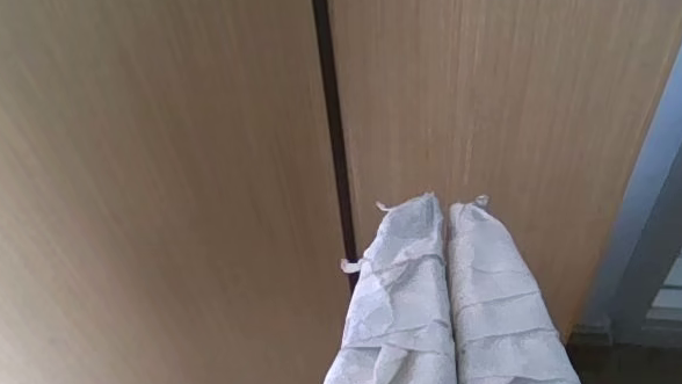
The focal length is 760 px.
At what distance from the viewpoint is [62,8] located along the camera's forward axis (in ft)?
1.128

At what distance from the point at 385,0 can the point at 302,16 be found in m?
0.037

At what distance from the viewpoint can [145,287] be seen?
0.531 m

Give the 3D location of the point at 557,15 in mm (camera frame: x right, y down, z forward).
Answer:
(92, -74, 324)

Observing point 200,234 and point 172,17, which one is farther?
point 200,234

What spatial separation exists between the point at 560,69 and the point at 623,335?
1.692ft

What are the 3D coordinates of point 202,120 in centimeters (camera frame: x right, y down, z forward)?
(-7.0, -3.6, 39.2)

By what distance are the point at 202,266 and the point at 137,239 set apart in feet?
0.151

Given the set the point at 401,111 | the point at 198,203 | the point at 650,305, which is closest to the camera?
the point at 401,111

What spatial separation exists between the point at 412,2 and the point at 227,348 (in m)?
0.363

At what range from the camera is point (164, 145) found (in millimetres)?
410

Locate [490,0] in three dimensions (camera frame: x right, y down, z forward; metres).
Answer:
(0.063, -0.079, 0.321)

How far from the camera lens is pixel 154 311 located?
0.558m

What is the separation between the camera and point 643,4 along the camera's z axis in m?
0.316

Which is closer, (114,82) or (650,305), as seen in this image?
(114,82)

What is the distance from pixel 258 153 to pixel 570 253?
20.2cm

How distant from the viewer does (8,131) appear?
1.356 feet

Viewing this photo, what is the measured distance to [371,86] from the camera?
364 mm

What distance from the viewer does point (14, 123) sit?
0.408m

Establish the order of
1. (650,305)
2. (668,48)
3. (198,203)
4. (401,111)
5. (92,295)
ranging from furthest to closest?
(650,305)
(92,295)
(198,203)
(401,111)
(668,48)

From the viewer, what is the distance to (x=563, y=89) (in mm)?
355

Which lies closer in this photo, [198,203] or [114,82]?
[114,82]

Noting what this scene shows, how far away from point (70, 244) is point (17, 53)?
0.537ft
